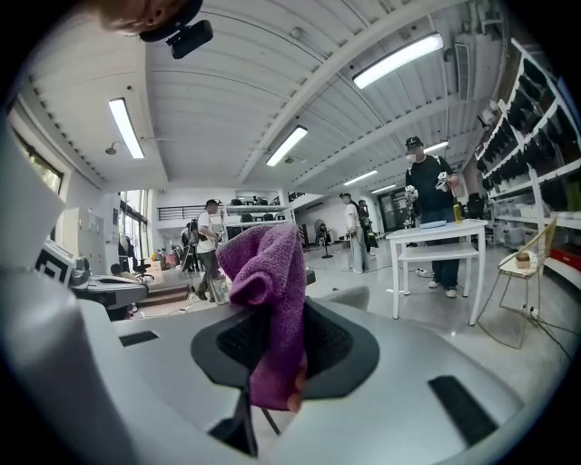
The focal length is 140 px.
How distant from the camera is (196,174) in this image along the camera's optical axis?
315.2cm

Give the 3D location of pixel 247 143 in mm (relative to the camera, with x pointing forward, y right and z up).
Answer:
(2504, -887, 1808)

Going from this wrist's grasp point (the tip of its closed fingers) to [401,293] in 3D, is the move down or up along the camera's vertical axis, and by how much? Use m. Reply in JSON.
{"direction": "down", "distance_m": 0.758}

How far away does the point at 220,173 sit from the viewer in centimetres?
339.0

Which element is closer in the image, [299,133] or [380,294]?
[380,294]

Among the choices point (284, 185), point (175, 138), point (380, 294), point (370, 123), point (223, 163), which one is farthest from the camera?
point (284, 185)

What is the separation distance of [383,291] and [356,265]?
101.8cm

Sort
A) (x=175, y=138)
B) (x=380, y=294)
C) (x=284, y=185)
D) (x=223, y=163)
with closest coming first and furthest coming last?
1. (x=380, y=294)
2. (x=175, y=138)
3. (x=223, y=163)
4. (x=284, y=185)

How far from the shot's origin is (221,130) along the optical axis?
1988mm

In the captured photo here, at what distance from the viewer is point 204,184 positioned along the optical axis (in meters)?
3.384

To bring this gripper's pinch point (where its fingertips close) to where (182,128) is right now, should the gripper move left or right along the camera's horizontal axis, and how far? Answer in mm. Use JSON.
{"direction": "left", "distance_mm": 1820}

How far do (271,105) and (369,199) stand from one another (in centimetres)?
533.6

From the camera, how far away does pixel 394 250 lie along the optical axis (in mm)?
1022

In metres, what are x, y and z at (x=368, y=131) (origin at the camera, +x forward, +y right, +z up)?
(2.449, 1.761, 2.229)

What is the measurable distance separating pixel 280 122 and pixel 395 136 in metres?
2.928

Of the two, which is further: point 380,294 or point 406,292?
point 380,294

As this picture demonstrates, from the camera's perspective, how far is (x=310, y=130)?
7.856ft

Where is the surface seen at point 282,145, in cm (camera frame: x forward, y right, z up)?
(226.7, -13.2, 153.5)

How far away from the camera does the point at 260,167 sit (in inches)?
139.74

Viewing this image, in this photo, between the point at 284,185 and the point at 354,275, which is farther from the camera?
the point at 284,185

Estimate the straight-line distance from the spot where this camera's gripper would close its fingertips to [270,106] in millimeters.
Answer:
2593

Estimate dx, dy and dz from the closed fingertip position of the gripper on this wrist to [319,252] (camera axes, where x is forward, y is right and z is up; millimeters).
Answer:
(5246, 1166, -866)

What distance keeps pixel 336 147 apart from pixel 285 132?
4.777 feet

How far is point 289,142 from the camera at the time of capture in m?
2.182

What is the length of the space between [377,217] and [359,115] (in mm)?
4601

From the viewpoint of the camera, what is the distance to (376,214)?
546.5cm

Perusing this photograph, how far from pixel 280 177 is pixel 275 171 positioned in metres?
0.493
